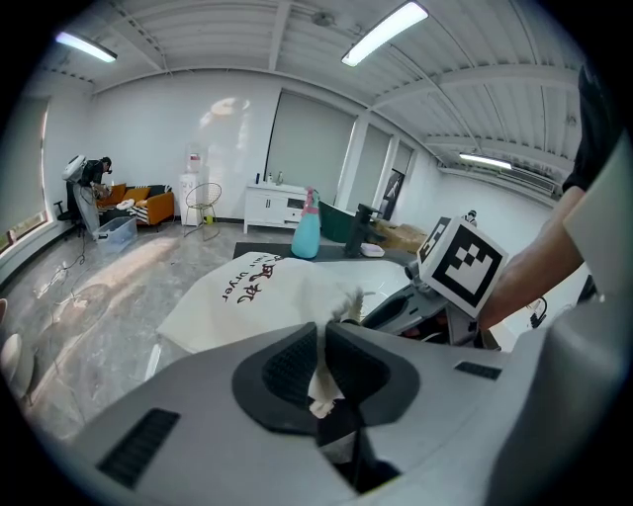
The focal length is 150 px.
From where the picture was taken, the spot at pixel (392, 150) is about 282 cm away.
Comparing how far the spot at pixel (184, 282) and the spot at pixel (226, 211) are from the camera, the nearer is the spot at pixel (184, 282).
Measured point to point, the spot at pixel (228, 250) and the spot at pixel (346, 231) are 193 cm apart.
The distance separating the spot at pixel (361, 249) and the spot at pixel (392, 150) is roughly 361 cm.
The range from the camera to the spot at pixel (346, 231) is 266 cm.
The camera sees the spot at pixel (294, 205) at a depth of 229 cm.
